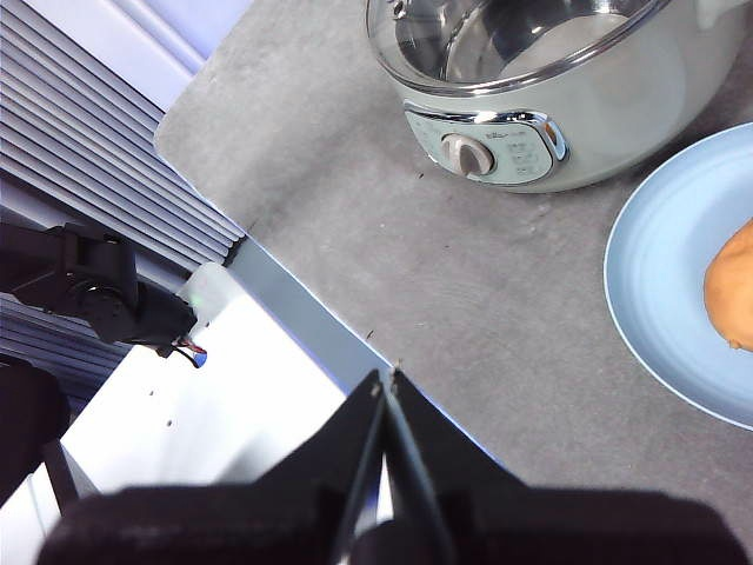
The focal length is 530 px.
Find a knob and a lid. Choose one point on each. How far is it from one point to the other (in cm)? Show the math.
Knob: at (468, 158), depth ~ 37.0 cm
Lid: at (448, 47), depth ~ 45.8 cm
Gap in the image plane ~ 11.5 cm
Depth gap = 45.8 - 37.0 = 8.8 cm
Distance = sqrt(gap in the image plane**2 + depth gap**2) = sqrt(11.5**2 + 8.8**2) = 14.5 cm
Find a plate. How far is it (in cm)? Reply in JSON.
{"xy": [694, 203], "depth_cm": 36.0}
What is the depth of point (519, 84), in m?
0.31
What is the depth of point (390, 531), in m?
0.10
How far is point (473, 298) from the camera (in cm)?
42.3
